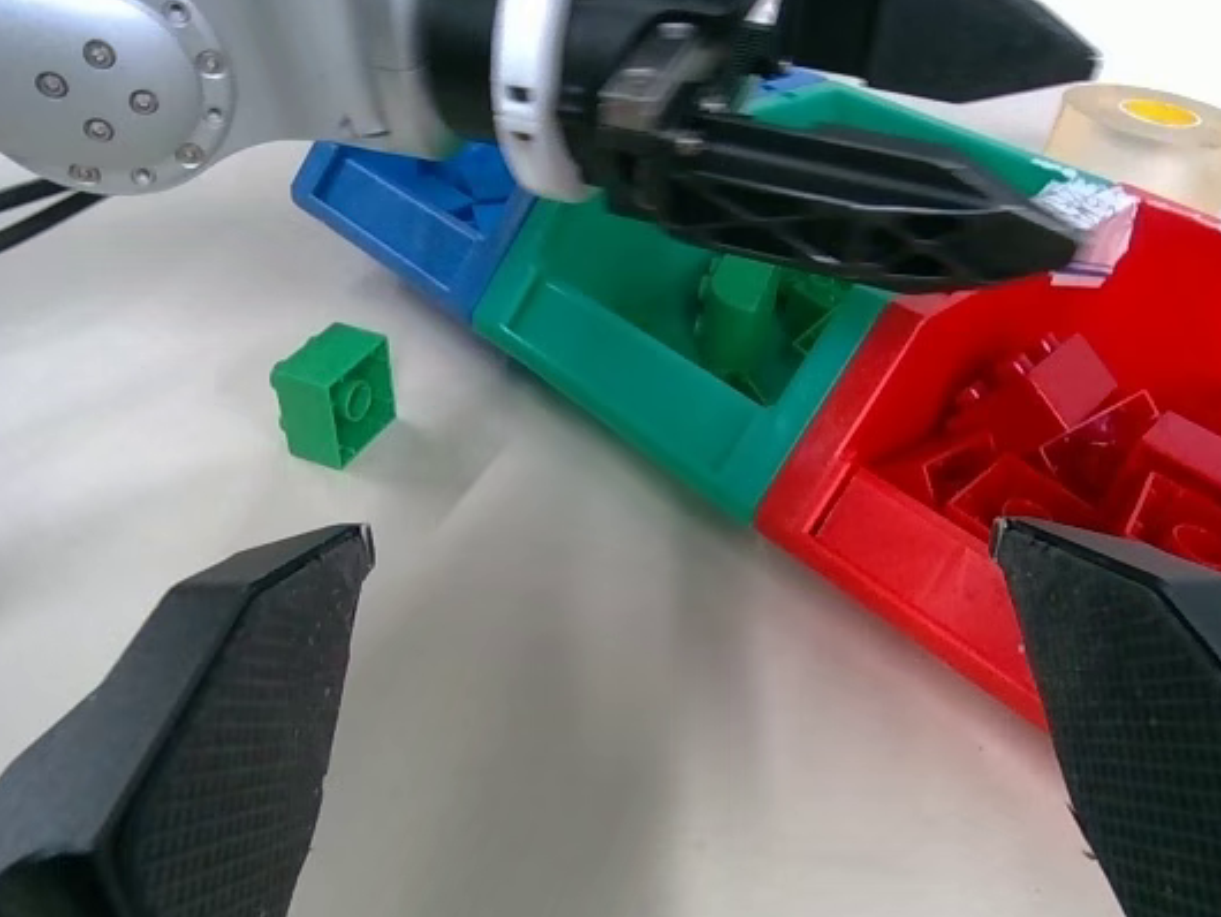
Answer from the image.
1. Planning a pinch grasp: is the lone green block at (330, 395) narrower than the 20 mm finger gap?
no
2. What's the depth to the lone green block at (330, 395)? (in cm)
Maybe 25.9 cm.
